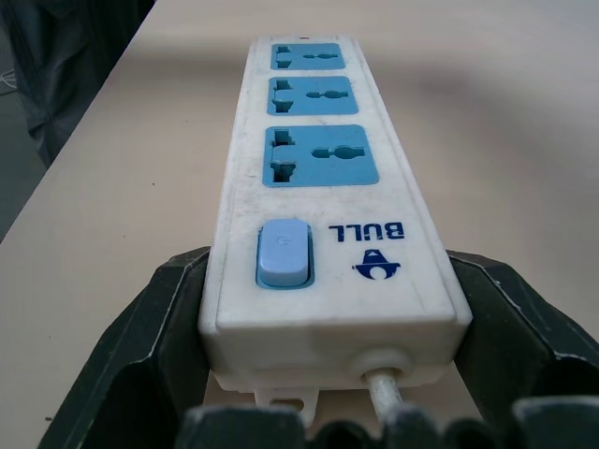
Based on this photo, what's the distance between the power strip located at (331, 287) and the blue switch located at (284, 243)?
approx. 0.014 m
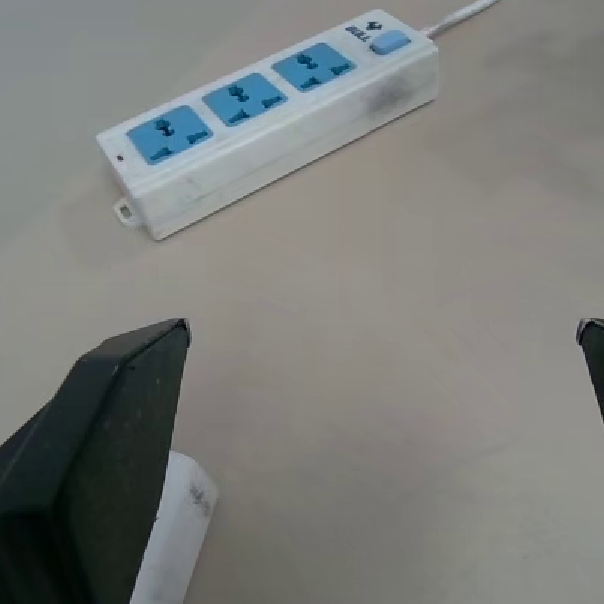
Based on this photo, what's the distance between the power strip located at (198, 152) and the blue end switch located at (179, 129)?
approx. 0.019 m
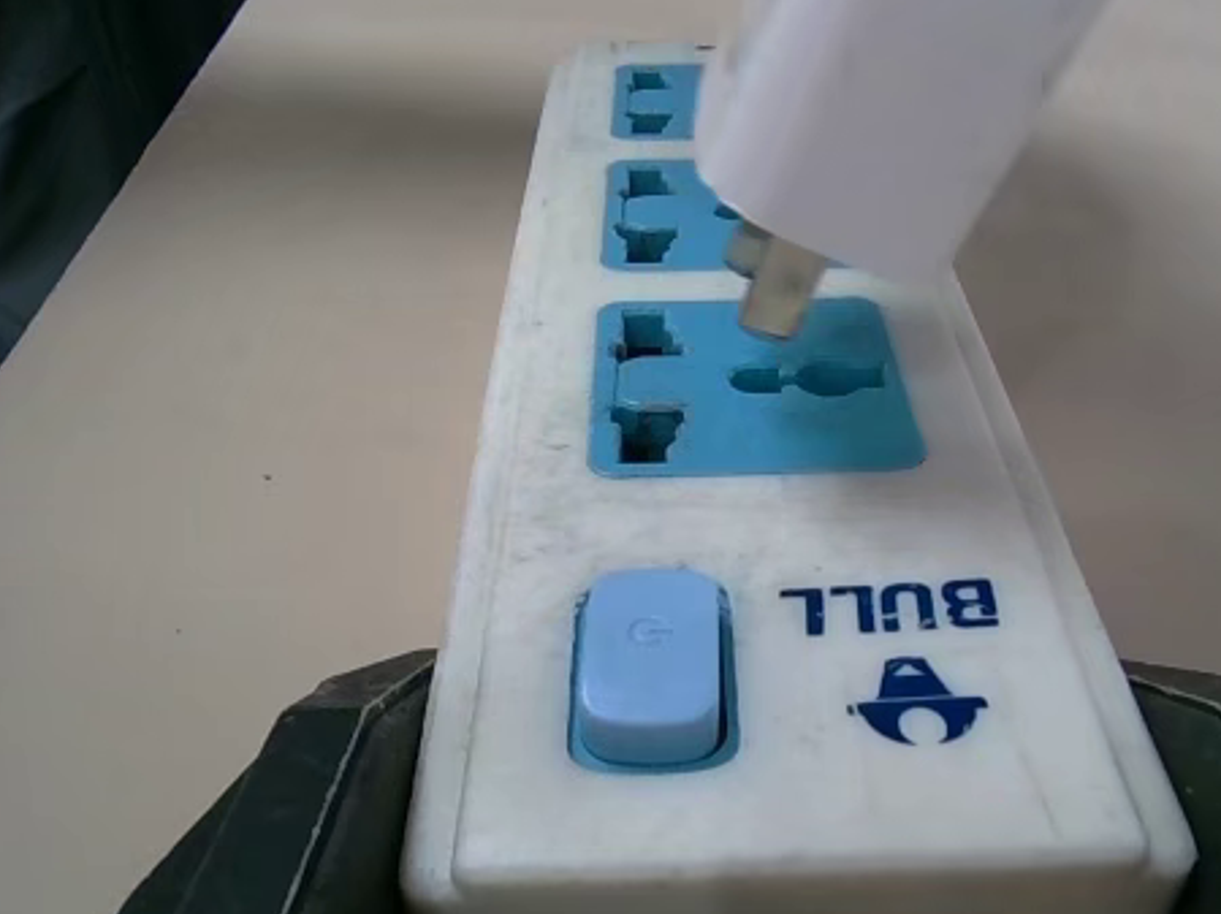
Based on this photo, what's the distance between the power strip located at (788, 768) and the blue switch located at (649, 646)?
approx. 0.013 m
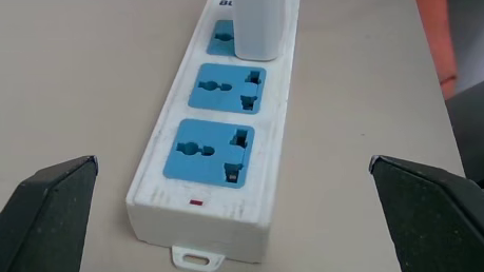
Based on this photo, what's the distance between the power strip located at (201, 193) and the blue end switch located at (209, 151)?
approx. 0.022 m
